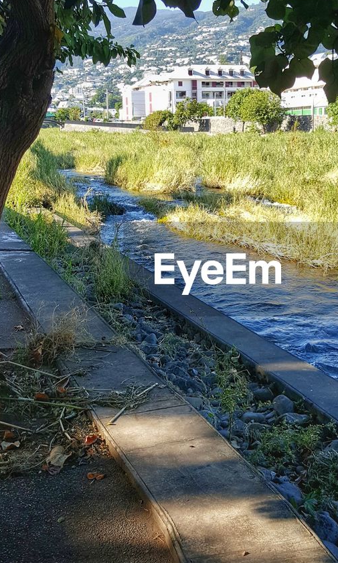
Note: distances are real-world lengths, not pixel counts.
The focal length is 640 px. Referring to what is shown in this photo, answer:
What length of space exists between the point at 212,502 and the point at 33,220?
222 inches

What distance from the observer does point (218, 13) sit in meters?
1.65

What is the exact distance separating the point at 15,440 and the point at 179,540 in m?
0.95

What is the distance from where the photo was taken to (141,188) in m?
11.8

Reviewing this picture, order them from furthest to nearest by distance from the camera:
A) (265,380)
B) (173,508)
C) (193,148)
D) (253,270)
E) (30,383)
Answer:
(193,148) → (253,270) → (265,380) → (30,383) → (173,508)

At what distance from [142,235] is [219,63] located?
258 inches

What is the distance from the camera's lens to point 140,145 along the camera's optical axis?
14186 millimetres

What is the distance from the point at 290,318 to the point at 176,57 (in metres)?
6.75

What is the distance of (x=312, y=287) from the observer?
5437mm

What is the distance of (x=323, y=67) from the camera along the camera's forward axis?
134cm

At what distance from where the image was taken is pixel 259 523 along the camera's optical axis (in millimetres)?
1631

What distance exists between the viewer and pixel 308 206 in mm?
7954

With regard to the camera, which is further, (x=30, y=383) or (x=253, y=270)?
(x=253, y=270)

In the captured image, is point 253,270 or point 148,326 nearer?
point 148,326

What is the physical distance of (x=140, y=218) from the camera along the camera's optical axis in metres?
9.12

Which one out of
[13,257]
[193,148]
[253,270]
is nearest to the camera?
[13,257]

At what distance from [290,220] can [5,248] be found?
11.5 ft

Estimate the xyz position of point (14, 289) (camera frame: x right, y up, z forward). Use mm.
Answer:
(-1003, -53, 4232)

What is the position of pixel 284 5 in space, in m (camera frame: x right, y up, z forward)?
(0.26, 0.62, 1.41)

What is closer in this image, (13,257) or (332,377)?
(332,377)

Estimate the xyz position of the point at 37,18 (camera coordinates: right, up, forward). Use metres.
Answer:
(-0.36, 0.71, 1.75)

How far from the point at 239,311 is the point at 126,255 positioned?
204cm

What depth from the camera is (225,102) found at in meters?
19.2
